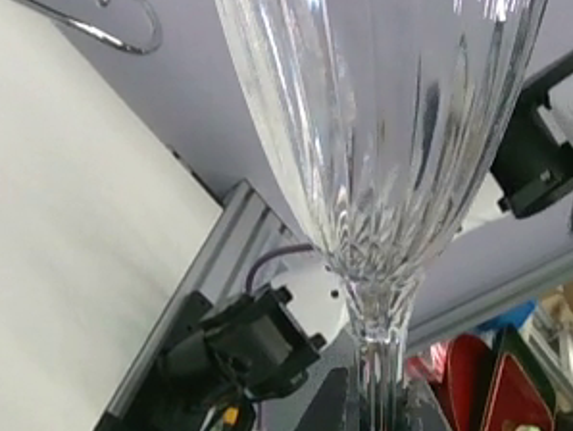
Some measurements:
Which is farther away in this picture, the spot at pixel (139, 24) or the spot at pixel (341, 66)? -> The spot at pixel (139, 24)
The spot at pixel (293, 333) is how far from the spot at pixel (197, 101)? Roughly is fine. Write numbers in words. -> Fifteen inches
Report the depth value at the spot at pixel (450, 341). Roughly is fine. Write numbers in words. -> Forty-two inches
